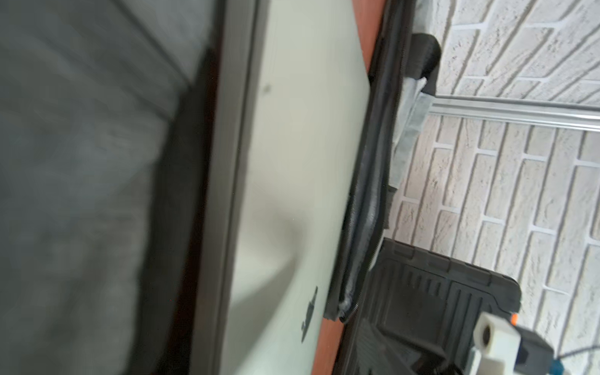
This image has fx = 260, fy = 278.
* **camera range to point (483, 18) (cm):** 39.7
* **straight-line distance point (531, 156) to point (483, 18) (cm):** 38.3
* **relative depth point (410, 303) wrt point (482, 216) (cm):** -11.7
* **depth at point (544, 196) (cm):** 60.7
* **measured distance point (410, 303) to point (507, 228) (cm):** 30.7
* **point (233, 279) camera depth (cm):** 6.9
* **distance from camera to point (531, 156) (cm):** 62.1
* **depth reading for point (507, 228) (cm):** 62.5
